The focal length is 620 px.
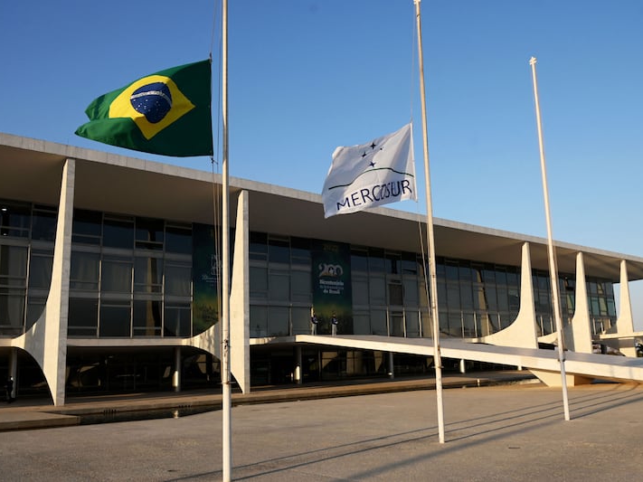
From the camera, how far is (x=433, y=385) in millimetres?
32179

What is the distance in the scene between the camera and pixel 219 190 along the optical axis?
27682 mm

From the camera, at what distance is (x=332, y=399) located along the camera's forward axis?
25.1m

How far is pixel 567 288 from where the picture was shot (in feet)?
180

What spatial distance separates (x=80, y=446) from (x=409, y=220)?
2567cm

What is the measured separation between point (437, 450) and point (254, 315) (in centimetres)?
2462

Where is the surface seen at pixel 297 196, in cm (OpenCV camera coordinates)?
(-114, -216, 3008)

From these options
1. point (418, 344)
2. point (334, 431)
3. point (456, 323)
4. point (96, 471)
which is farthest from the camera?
point (456, 323)

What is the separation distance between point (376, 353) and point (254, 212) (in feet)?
50.0

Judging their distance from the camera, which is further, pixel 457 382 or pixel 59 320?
pixel 457 382

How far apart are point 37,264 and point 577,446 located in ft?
83.9

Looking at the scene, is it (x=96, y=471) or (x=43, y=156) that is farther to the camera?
(x=43, y=156)

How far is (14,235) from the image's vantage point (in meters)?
28.6

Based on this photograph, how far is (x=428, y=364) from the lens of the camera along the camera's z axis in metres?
45.5

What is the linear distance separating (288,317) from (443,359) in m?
16.3

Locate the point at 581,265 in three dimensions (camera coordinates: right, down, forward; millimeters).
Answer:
(19004, 1788, 44675)

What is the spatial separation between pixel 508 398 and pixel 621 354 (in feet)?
119

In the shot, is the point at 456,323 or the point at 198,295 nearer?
the point at 198,295

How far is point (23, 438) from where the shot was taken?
1403 centimetres

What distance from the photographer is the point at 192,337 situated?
31.2 meters

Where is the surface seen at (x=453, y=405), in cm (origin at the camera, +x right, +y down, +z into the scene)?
(422, 526, 1959)

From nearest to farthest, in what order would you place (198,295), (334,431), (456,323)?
1. (334,431)
2. (198,295)
3. (456,323)

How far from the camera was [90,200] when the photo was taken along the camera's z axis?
29.2 metres
